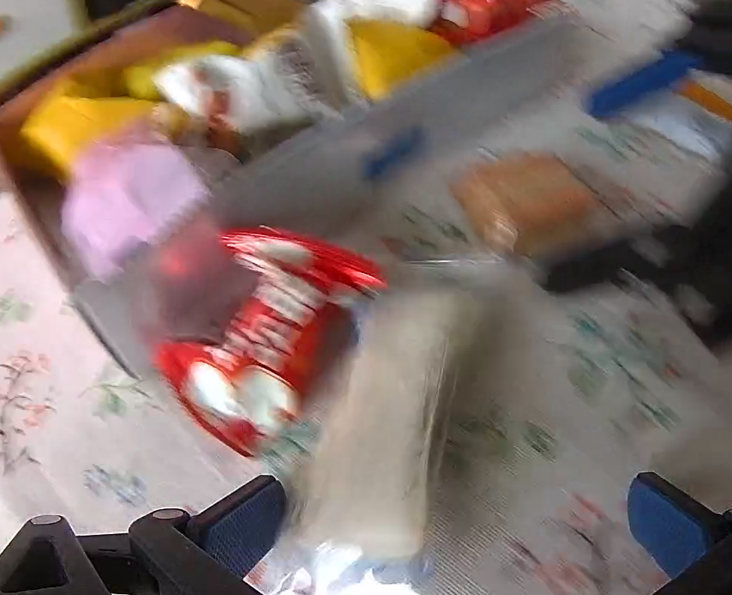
* **the red bag at (264, 338) z-depth:** 157 millimetres
* **straight-line distance the spot at pixel (136, 223) to the red bag at (264, 338):** 49 millimetres
* **farther target (the spot at pixel (136, 223), the box at (339, 157)):** the box at (339, 157)
* **viewer distance to the spot at pixel (671, 332):** 167 millimetres
